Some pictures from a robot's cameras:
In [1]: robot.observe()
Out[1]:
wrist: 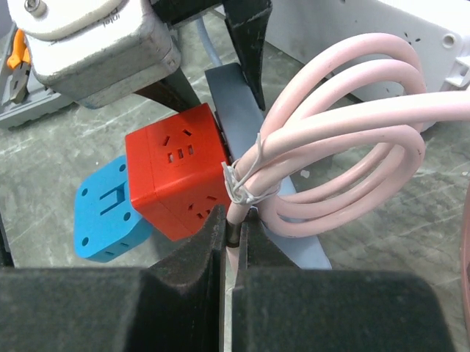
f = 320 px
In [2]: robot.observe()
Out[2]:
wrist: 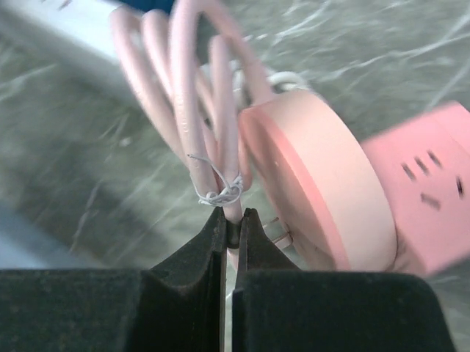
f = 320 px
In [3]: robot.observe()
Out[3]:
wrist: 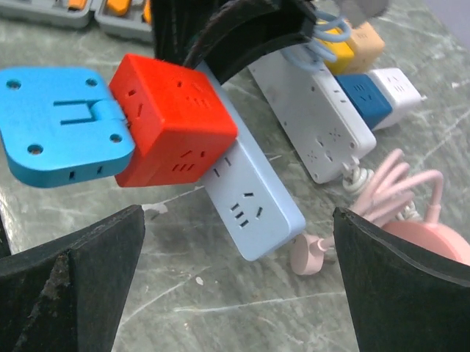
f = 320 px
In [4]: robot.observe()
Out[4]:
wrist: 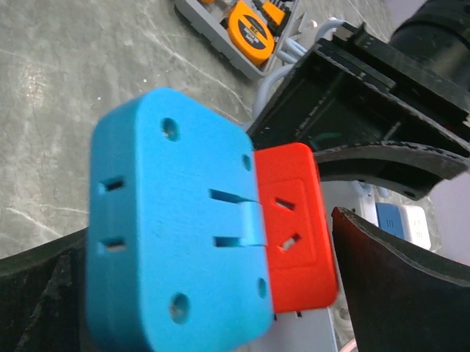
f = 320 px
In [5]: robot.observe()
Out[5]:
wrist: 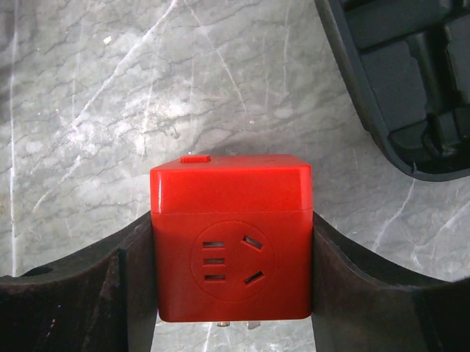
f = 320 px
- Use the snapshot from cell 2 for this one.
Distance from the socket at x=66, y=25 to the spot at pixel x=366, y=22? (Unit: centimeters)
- approximately 18.4 centimetres
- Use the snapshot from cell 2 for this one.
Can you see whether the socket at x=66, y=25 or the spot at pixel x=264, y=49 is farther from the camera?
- the spot at pixel x=264, y=49
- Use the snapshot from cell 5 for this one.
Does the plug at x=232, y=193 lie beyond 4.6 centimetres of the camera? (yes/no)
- yes
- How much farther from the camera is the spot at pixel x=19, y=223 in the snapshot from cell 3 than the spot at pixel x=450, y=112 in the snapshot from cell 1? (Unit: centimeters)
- 21.4 centimetres
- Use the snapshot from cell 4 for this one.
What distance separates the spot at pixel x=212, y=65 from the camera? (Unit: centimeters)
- approximately 32.6 centimetres
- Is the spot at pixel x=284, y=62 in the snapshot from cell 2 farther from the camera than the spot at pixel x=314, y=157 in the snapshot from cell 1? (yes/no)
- yes
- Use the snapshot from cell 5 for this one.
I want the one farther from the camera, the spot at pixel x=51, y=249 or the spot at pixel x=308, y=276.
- the spot at pixel x=51, y=249
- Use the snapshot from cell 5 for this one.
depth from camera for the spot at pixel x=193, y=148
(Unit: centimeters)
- approximately 18.1 centimetres
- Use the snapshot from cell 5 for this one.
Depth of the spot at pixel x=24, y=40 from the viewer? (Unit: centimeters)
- approximately 17.3 centimetres
